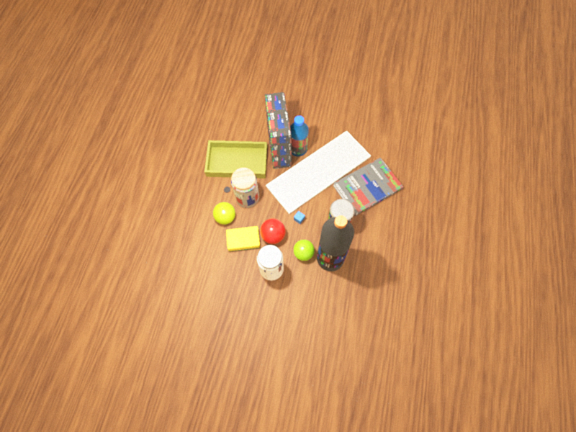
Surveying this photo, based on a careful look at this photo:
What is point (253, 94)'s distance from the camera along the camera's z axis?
1.610 m

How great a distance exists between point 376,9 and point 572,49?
786mm

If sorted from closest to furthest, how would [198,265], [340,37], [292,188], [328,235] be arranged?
[328,235], [198,265], [292,188], [340,37]

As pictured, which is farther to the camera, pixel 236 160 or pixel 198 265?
pixel 236 160

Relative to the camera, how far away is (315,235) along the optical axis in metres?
1.387

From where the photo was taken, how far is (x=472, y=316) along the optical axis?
4.208ft

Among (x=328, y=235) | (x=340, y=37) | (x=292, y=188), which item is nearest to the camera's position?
(x=328, y=235)

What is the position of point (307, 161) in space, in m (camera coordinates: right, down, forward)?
(0.068, -0.188, 1.476)

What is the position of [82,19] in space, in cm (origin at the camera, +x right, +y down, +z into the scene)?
(-84.9, -81.1, 176.5)

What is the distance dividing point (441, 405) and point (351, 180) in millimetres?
727

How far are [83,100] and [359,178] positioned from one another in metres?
1.066

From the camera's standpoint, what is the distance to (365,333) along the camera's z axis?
126.5 cm

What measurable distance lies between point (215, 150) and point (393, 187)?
0.629 meters

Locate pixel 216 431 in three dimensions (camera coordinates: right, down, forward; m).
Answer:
(-0.195, 0.588, 1.165)

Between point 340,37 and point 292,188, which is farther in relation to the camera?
point 340,37

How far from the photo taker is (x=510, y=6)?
5.842 feet

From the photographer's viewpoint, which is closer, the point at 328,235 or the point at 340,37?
the point at 328,235

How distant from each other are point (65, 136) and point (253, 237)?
800 millimetres

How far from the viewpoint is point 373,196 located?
4.661 ft

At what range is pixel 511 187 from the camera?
1.451 meters

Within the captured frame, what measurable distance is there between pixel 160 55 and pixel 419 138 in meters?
1.047

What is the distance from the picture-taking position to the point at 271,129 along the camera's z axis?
1.312 m

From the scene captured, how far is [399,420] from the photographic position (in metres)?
1.173
